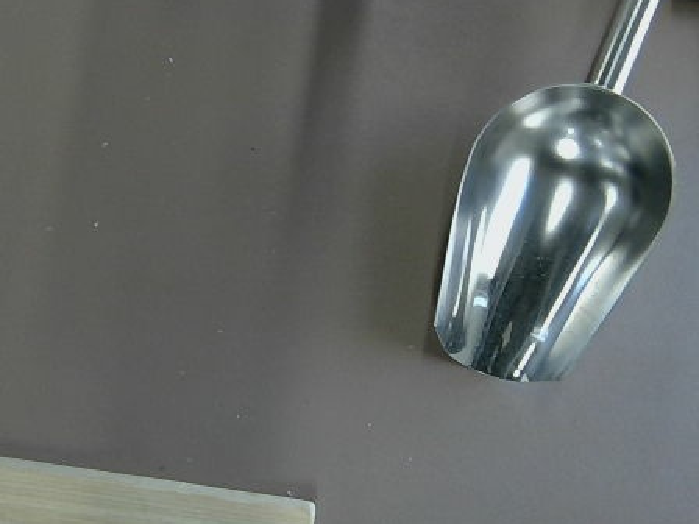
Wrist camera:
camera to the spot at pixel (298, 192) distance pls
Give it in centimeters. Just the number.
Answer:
37.6
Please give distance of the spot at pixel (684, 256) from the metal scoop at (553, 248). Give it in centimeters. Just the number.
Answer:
8.0
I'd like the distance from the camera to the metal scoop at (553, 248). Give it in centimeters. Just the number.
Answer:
35.1
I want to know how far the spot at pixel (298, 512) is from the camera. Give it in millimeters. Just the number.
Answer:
349
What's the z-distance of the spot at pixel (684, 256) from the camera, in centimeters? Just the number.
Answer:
37.9
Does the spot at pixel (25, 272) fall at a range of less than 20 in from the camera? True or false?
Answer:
true
